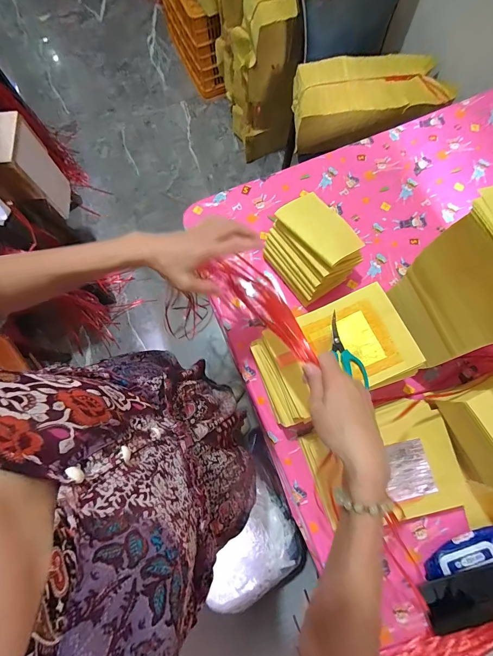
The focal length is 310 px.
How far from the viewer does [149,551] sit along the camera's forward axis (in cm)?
20.2

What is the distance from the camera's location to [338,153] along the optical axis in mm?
756

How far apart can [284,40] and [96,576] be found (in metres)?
1.463

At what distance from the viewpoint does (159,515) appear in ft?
0.739

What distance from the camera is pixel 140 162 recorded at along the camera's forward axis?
1635 millimetres

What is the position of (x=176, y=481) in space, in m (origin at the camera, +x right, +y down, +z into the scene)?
(-0.064, 0.140, 0.285)

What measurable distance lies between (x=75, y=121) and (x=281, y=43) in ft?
4.078

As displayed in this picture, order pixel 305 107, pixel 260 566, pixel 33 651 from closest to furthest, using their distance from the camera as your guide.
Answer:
pixel 33 651, pixel 260 566, pixel 305 107

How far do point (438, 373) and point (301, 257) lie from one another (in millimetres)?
374

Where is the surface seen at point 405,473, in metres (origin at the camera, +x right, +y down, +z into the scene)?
(0.279, 0.256, 0.547)

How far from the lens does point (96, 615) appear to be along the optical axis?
0.548ft

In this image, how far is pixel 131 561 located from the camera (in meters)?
0.194

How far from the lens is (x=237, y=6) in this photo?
1.140 m

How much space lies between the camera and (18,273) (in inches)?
14.43

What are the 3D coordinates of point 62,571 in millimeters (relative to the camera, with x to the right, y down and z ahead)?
(-96, 127, 163)

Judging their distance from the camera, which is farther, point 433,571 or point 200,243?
point 433,571

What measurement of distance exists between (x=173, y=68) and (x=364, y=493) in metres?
2.265

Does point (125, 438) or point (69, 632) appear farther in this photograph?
point (125, 438)

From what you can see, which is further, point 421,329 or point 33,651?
point 421,329

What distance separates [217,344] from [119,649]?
1287 millimetres

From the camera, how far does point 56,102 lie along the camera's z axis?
1753mm

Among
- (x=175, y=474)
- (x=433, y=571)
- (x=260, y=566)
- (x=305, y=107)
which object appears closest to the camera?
(x=175, y=474)

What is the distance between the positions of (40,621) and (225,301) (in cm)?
57.3
